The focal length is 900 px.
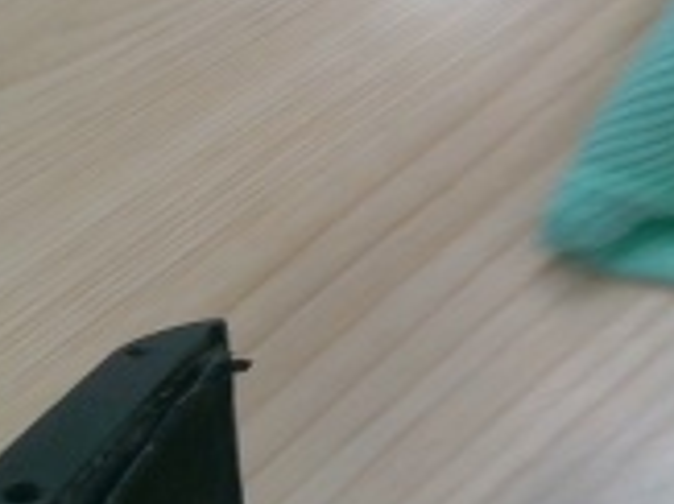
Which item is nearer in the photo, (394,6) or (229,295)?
(229,295)

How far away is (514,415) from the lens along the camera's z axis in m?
0.151

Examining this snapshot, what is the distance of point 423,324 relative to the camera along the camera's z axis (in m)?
0.165

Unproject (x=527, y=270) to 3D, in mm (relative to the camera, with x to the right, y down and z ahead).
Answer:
(36, 3, 165)

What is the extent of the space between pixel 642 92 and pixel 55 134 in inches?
5.35

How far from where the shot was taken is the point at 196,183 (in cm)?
20.1

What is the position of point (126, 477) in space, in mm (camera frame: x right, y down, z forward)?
(-17, 18, 76)

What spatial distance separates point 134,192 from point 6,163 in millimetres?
36

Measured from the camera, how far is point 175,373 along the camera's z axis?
0.089 m

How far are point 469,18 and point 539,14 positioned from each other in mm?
16

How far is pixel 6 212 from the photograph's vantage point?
0.695ft

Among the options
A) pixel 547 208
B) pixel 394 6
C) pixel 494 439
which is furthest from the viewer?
pixel 394 6

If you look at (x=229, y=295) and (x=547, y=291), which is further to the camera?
(x=229, y=295)

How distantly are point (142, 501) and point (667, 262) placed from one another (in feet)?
0.359

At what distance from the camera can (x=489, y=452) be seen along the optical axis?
149mm

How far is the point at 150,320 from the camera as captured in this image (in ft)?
0.604

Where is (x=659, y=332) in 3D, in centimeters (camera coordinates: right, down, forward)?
(5.6, 1.4, 15.0)

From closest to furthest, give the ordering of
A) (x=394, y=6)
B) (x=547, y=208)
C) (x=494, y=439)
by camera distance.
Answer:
(x=494, y=439) < (x=547, y=208) < (x=394, y=6)

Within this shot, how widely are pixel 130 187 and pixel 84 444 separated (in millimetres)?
135

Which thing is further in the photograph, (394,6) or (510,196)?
(394,6)

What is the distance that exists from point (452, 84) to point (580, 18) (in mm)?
32

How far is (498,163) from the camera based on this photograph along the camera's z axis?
180 mm

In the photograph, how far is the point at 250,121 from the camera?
0.676 feet
